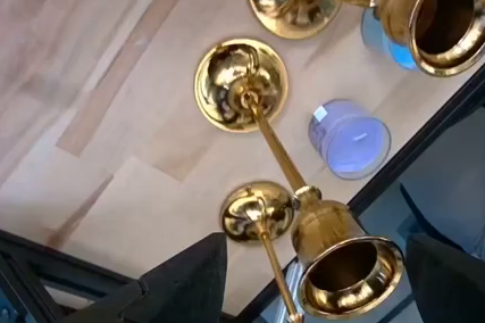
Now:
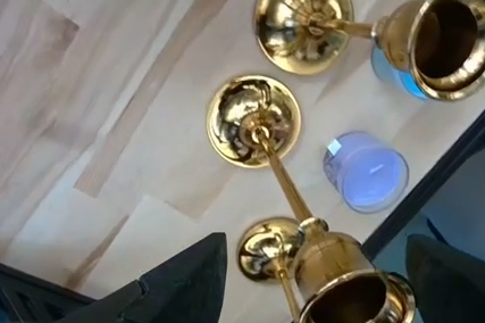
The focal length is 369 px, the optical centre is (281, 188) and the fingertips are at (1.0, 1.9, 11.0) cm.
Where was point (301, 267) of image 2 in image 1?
[298, 233]
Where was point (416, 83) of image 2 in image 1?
[413, 58]
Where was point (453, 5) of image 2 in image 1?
out of view
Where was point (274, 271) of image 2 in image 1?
[257, 233]
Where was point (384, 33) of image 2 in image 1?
[384, 5]
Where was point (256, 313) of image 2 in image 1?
[237, 273]
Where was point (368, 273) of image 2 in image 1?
[362, 239]
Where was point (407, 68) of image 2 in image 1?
[405, 42]
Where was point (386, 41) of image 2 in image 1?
[386, 13]
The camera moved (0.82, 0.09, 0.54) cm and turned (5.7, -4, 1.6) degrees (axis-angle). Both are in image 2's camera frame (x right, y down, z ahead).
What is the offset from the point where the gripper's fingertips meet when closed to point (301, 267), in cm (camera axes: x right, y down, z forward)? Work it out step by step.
Same point in image 1: (298, 233)
Lens distortion: small
With the camera's turn undone = (298, 233) rotated by (-5.7, 4, -1.6) degrees = (326, 270)
Shift in x = 326 − 301 = 25 px
Pixels from centre = 326 − 281 = 45 px
Depth = (focal length × move right − pixels from centre × move ahead) / shift = (369 × 0.82 − 45 × 0.54) / 25 = (302.58 − 24.3) / 25 = 278.28 / 25 = 11.1 cm
Right of the camera = (x − centre x) × depth / focal length = (301 − 281) × 11.1 / 369 = 0.6 cm
Down from the camera = (y − centre y) × depth / focal length = (267 − 188) × 11.1 / 369 = 2.4 cm
Offset = (right, down, depth) − fingertips = (0.6, 2.4, 11.1) − (1.0, 1.9, 11.0) = (-0.4, 0.5, 0.1) cm
Between the fingers? yes
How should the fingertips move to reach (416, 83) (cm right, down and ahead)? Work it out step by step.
Same point in image 1: (413, 58)
Lens distortion: small
With the camera's turn undone = (413, 58) rotated by (-5.7, 4, -1.6) degrees = (435, 91)
Shift in x = 435 − 416 = 19 px
Pixels from centre = 435 − 281 = 154 px
Depth = (focal length × move right − pixels from centre × move ahead) / shift = (369 × 0.82 − 154 × 0.54) / 19 = (302.58 − 83.16) / 19 = 219.42 / 19 = 11.5 cm
Right of the camera = (x − centre x) × depth / focal length = (416 − 281) × 11.5 / 369 = 4.2 cm
Down from the camera = (y − centre y) × depth / focal length = (83 − 188) × 11.5 / 369 = -3.3 cm
Offset = (right, down, depth) − fingertips = (4.2, -3.3, 11.5) − (1.0, 1.9, 11.0) = (3.2, -5.2, 0.5) cm
Between the fingers? no
